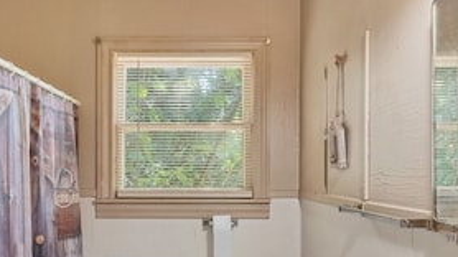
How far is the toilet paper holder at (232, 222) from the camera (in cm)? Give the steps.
Edge pixels: (201, 223), (239, 223)
Actual size ≈ 21.2 cm
Apparent size = 239 - 201 = 38 px
Focal length ≈ 430 px
Depth = focal length * actual size / apparent size = 430 * 21.2 / 38 = 239.9 cm
